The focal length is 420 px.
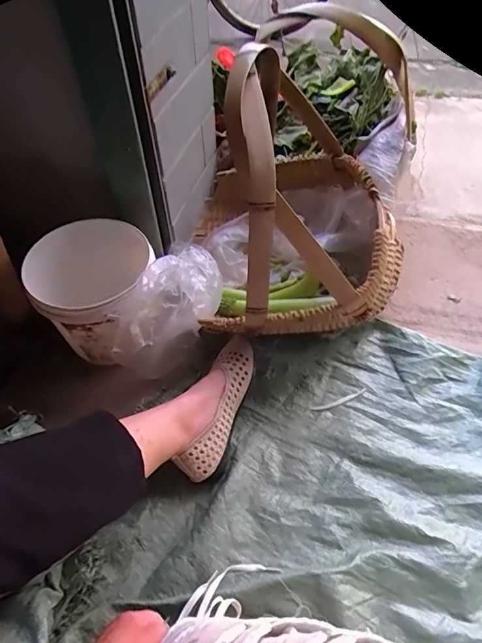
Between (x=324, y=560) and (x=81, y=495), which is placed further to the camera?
(x=324, y=560)

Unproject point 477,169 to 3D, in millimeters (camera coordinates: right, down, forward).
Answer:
(680, -438, 1223)

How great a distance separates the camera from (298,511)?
24.11 inches

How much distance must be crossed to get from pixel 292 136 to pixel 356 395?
64.0cm

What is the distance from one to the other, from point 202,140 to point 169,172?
0.183 meters

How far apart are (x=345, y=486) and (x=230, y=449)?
180 mm

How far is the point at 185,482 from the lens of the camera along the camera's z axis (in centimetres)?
63.0

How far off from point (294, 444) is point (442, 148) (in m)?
1.093

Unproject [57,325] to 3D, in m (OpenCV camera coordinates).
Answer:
(-0.279, 0.005, 0.643)

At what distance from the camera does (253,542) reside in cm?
59.1

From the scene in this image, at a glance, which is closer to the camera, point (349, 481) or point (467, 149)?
point (349, 481)

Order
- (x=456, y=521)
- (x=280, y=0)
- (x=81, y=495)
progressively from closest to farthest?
(x=81, y=495), (x=456, y=521), (x=280, y=0)

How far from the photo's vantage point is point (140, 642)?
1.342ft

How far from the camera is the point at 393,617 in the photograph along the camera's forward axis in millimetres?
536

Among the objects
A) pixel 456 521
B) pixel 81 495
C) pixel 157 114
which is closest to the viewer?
pixel 81 495

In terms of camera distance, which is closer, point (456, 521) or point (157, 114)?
point (456, 521)

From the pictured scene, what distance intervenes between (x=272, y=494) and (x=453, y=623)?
0.879 feet

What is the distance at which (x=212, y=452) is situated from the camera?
2.003 feet

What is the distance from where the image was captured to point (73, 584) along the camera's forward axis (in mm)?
528

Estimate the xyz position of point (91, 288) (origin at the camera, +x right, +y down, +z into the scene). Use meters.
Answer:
(-0.317, -0.070, 0.901)

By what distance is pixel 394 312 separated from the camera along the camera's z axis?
85.5 cm

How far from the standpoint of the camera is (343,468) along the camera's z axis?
648 mm

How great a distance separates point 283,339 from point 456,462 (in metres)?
0.329
